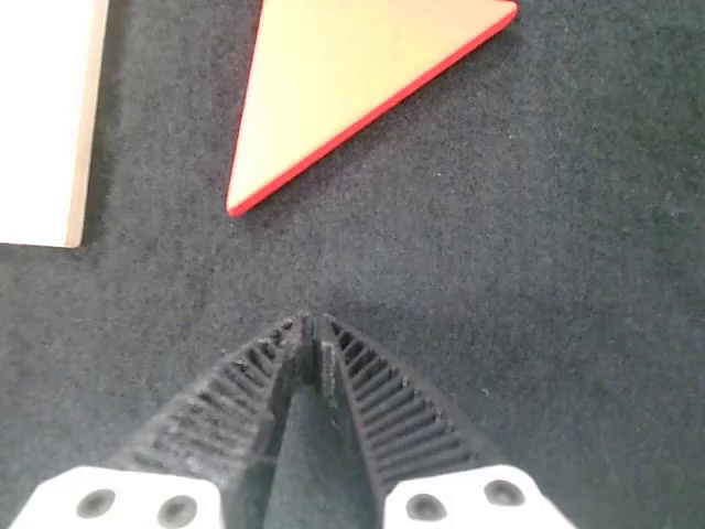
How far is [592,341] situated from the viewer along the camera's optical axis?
0.135m

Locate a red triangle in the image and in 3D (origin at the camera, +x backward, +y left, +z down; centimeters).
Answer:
[343, 77], at (-13.9, 0.1, -5.0)

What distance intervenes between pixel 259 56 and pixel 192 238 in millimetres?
54

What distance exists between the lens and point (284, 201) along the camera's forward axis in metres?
0.140

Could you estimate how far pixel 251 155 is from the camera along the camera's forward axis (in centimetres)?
13.6

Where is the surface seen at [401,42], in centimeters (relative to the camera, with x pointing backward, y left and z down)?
(-14.0, -1.5, -6.0)

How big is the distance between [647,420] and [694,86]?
0.301ft

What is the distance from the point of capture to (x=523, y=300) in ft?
0.445

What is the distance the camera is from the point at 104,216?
0.461 ft

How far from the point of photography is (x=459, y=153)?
14.0 cm

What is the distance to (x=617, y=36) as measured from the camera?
138mm

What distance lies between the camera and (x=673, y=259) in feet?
0.444

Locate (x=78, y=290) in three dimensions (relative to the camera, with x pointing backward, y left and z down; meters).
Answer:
(-0.139, 0.074, 0.009)

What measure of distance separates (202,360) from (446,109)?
97 millimetres
